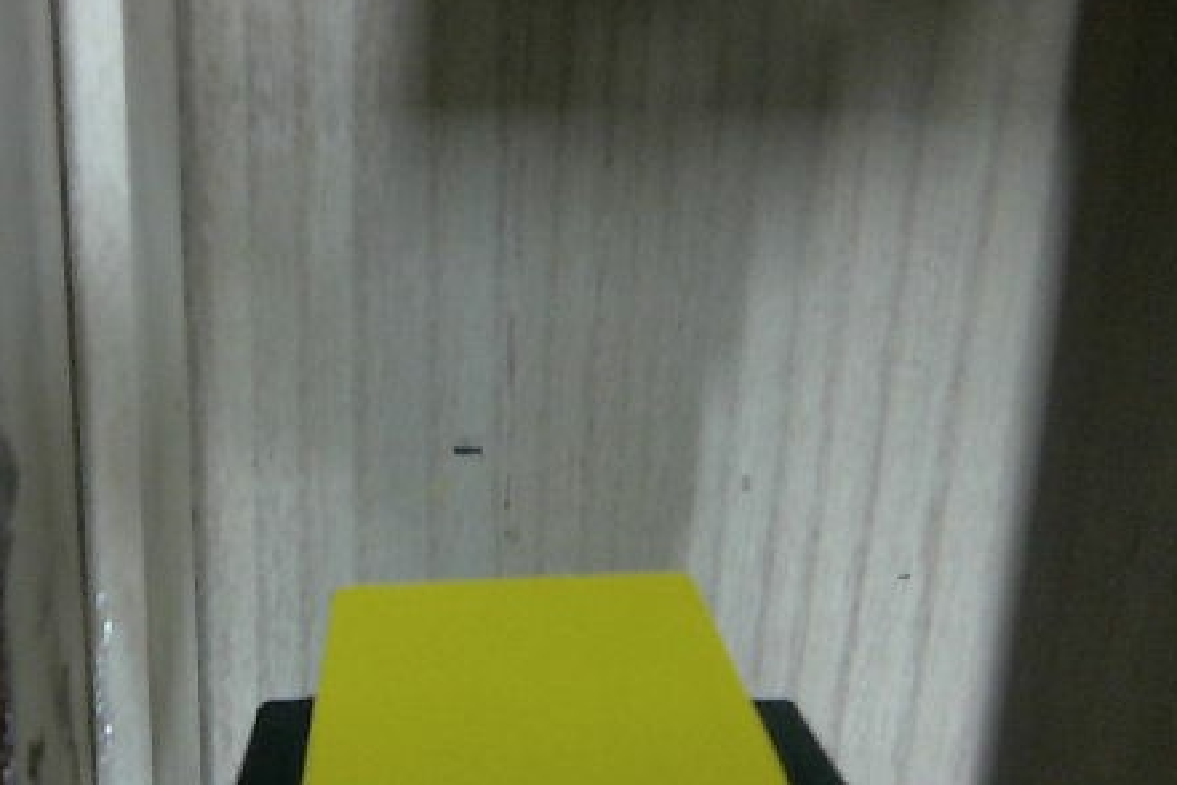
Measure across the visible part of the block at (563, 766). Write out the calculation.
Real span ≈ 5.0 cm
Endpoints: (305, 766), (783, 766)
Span in the image = 783 - 305 = 478 px
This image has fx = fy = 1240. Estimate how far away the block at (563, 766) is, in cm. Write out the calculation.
Depth = focal length · real span / span in the image = 1240 · 5.0 / 478 = 13.0 cm
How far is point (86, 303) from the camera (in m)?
0.173
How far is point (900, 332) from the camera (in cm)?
22.6
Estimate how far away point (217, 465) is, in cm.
22.5
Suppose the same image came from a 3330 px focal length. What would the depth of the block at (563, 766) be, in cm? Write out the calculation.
Depth = focal length · real span / span in the image = 3330 · 5.0 / 478 = 34.8 cm
